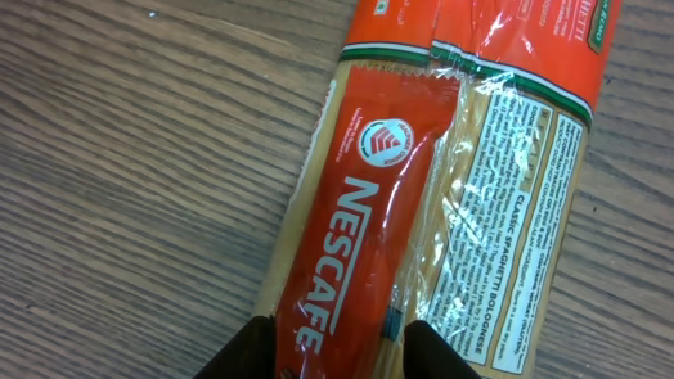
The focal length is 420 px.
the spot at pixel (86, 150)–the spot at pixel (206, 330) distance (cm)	8
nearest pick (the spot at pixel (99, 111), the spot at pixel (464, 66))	spot at pixel (464, 66)
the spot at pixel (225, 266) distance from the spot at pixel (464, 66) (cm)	10
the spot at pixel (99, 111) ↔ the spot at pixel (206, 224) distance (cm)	6
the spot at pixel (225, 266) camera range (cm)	15
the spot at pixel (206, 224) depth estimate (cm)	15
